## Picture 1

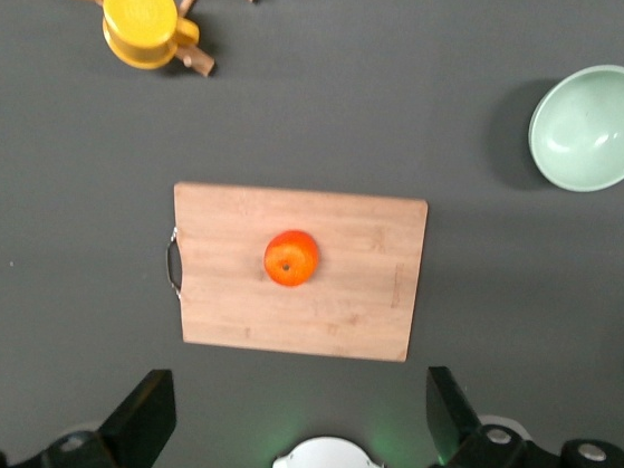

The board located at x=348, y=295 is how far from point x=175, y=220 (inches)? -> Somewhere around 10.0 in.
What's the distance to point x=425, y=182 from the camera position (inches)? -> Point x=425, y=182 sits about 21.6 in away.
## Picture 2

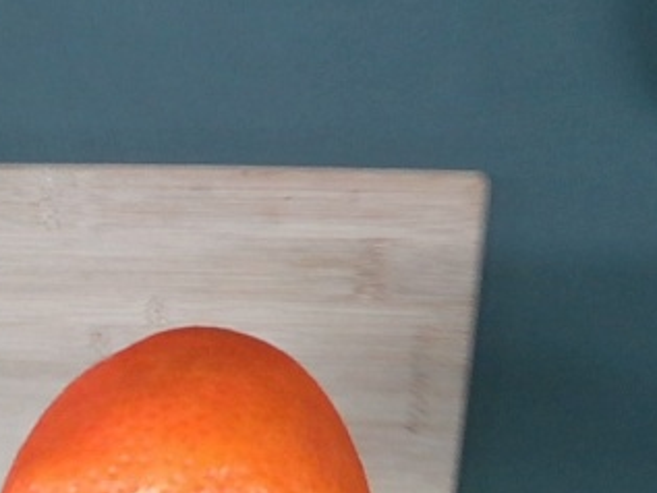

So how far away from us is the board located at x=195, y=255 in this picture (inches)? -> Roughly 17.6 in.
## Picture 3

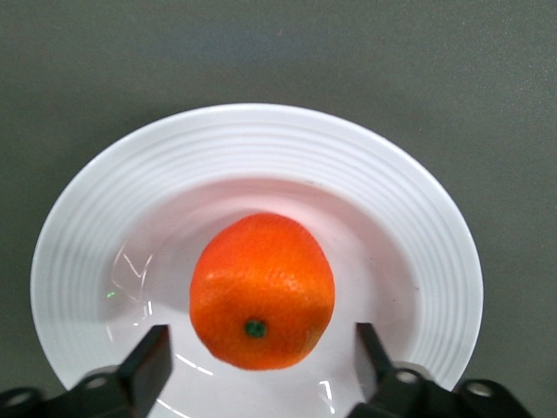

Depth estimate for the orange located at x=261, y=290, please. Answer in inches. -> Estimated at 5.4 in.
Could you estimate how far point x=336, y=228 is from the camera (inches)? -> It's about 6.9 in away.
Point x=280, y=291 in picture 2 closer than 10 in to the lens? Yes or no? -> No.
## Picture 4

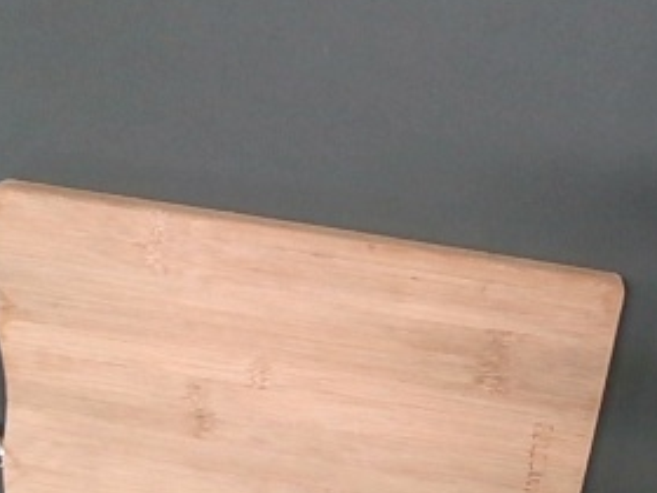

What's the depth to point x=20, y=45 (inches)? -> Roughly 18.8 in from the viewpoint.
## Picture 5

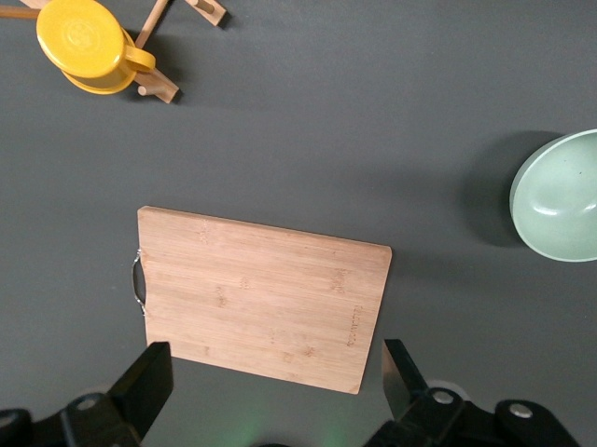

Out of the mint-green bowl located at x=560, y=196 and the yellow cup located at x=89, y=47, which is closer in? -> The yellow cup, I think.
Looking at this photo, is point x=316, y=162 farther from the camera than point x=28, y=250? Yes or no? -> No.
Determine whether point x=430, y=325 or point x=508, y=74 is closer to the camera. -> Point x=508, y=74 is nearer.
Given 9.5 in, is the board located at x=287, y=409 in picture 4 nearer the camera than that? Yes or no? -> No.
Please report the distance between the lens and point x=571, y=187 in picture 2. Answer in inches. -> Looks like 17.9 in.
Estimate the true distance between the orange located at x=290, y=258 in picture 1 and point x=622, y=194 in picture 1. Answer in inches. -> approx 16.8 in
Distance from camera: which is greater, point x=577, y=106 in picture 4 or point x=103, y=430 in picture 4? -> My answer is point x=103, y=430 in picture 4.
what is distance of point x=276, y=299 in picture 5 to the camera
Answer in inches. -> 19.1 in from the camera.
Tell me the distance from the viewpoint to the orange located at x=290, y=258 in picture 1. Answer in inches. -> It's 20.6 in away.
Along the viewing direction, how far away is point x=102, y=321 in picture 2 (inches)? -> Roughly 18.0 in.
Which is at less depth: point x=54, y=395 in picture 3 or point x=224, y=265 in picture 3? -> Point x=224, y=265 in picture 3, it seems.
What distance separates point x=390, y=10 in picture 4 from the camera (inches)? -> 17.0 in from the camera.
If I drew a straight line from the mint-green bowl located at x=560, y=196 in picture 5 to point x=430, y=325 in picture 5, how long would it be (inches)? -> It comes to 8.6 in.
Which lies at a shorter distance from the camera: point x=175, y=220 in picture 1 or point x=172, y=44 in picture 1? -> Point x=172, y=44 in picture 1 is the nearer one.
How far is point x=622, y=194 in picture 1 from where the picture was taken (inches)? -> Roughly 20.8 in from the viewpoint.
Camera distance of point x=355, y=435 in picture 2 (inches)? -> Estimated at 18.7 in.
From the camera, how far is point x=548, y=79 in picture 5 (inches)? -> I'd say 14.1 in.
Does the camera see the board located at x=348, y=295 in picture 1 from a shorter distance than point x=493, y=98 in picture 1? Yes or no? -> No.
